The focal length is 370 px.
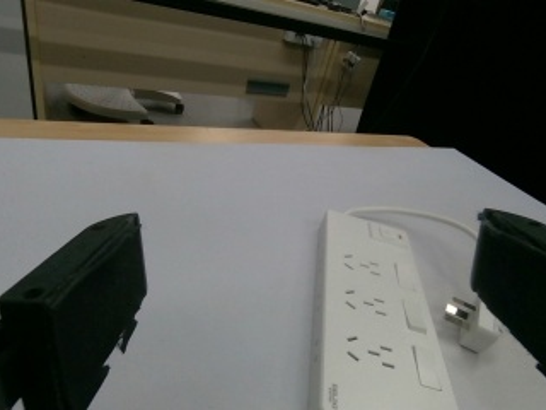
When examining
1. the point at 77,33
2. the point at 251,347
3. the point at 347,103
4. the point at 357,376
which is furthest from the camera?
the point at 347,103

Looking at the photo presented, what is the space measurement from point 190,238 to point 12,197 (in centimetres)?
15.6

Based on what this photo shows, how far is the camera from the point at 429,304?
329 millimetres

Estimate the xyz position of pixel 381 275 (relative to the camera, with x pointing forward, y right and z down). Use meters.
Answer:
(0.307, 0.090, 0.059)

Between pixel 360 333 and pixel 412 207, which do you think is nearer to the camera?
pixel 360 333

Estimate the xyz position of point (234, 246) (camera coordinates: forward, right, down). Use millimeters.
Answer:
(332, -34, 37)

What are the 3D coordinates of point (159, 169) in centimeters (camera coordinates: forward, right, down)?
(40.8, -12.5, -3.9)

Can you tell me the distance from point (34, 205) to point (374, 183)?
398mm

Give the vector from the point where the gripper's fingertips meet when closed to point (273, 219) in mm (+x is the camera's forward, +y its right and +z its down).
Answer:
(269, -8, 7)

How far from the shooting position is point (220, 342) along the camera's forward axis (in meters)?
0.246

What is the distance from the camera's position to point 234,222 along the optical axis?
36.1 centimetres

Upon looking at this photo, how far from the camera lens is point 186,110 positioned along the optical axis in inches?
82.99

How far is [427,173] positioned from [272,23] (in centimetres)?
79.9

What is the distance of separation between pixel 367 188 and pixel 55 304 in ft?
1.528

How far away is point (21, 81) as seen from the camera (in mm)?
1158

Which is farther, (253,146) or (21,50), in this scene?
(21,50)

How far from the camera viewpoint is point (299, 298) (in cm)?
29.7

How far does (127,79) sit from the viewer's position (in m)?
1.336

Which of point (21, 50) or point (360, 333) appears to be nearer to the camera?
point (360, 333)

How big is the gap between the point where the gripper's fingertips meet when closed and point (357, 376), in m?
0.151

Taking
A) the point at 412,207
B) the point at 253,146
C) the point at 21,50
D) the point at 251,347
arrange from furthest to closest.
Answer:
the point at 21,50, the point at 253,146, the point at 412,207, the point at 251,347

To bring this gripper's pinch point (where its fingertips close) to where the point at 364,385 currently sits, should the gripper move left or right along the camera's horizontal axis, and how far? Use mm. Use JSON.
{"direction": "right", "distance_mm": 45}

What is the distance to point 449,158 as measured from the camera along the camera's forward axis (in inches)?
26.97

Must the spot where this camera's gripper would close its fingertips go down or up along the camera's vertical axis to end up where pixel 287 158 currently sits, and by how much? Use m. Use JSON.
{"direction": "up", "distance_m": 0.072}

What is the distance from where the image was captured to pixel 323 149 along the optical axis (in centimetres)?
57.0

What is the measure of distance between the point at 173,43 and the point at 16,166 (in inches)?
44.26

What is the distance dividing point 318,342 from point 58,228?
0.730 ft
